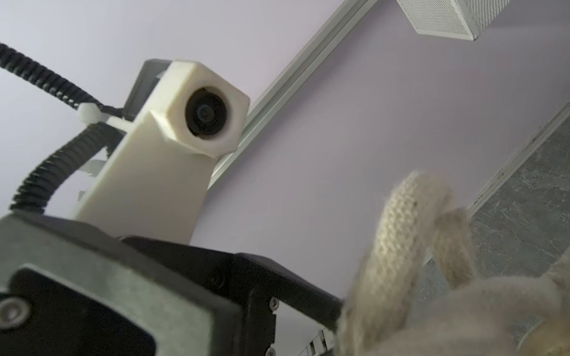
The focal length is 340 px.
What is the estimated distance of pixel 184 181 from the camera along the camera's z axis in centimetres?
16.6

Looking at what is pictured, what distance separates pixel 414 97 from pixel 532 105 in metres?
0.253

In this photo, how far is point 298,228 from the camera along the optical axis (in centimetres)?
60.0

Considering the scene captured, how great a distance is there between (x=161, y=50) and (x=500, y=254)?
564 mm

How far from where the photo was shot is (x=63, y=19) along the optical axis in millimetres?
479

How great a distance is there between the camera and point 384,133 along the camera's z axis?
55.7 cm

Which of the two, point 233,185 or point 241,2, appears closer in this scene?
point 241,2

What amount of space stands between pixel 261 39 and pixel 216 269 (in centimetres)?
40.5

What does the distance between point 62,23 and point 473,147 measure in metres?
0.635

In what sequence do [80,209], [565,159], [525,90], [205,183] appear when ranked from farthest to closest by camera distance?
[525,90]
[565,159]
[205,183]
[80,209]

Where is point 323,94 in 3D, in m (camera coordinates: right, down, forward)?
(0.064, -0.120, 0.527)

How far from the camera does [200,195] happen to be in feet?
0.566

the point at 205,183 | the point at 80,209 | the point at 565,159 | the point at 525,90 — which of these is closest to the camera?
the point at 80,209

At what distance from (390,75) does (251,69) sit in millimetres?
213

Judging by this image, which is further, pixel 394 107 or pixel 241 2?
pixel 394 107

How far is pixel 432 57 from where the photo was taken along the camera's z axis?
524 millimetres

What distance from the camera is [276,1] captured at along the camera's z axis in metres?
0.484

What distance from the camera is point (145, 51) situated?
496mm

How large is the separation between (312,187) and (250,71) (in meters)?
0.196

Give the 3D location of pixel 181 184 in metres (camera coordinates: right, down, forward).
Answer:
(-0.044, 0.003, 0.166)

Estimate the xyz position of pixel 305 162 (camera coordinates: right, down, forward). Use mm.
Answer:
(38, -23, 560)

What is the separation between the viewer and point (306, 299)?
0.133 meters

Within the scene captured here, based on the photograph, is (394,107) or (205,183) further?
(394,107)
